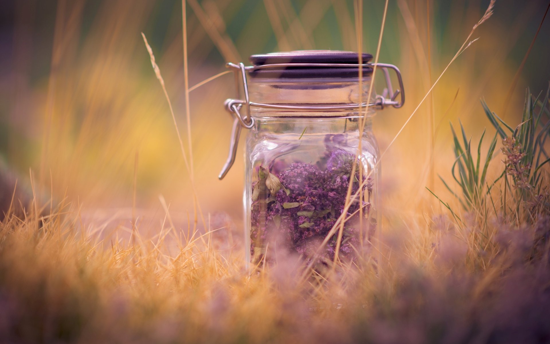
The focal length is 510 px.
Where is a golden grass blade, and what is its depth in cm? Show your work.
Position in the image: (176, 126)
Edge pixels: (141, 32), (206, 227)
Size in the image = √((206 − 141)² + (227 − 32)²) = 206 px
Physical size ≈ 9.1 cm
Depth = focal length × physical size / size in the image = 510 × 9.1 / 206 = 22.5 cm
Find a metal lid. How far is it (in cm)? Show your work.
Position in the image: (309, 59)
Edge pixels: (248, 71), (371, 58)
Size in the image = √((371 − 248)² + (71 − 58)²) = 124 px
Physical size ≈ 5.3 cm
Depth = focal length × physical size / size in the image = 510 × 5.3 / 124 = 21.8 cm
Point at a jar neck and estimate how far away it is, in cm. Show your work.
Position in the image: (310, 97)
Edge pixels: (249, 97), (375, 96)
Size in the image = √((375 − 249)² + (97 − 96)²) = 126 px
Physical size ≈ 5.6 cm
Depth = focal length × physical size / size in the image = 510 × 5.6 / 126 = 22.7 cm
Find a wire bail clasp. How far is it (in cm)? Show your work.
Position in the image: (249, 120)
Edge pixels: (229, 113), (402, 80)
Size in the image = √((402 − 229)² + (113 − 80)²) = 176 px
Physical size ≈ 8.4 cm
Depth = focal length × physical size / size in the image = 510 × 8.4 / 176 = 24.3 cm
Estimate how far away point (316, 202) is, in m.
0.216
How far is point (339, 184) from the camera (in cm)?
21.6
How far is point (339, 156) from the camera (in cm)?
21.9
